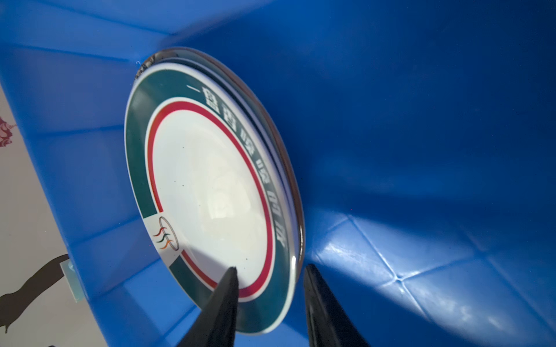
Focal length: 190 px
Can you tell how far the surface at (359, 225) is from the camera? Approx. 10.8 cm
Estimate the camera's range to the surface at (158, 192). Approx. 18.2 cm
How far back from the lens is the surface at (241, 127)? Approx. 8.9 cm
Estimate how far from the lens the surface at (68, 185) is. Approx. 17.6 cm
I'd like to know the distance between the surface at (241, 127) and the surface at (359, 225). Approx. 8.1 cm
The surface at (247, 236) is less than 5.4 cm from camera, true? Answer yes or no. No
